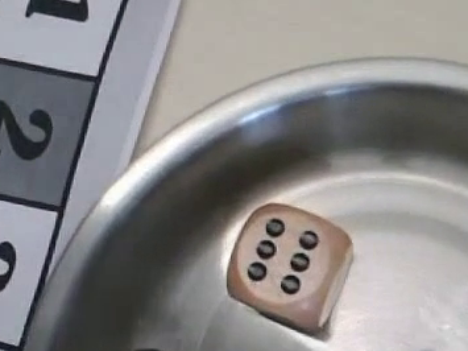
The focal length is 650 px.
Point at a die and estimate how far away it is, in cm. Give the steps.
Position in the image: (290, 257)
Endpoints: (268, 316), (309, 213)
Apparent size = √((309 − 268)² + (316 − 213)²) = 111 px
Physical size ≈ 3.1 cm
Distance from the camera = focal length × physical size / apparent size = 650 × 3.1 / 111 = 18.2 cm
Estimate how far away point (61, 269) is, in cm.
16.8
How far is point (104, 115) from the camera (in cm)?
21.3
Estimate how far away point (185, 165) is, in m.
0.174
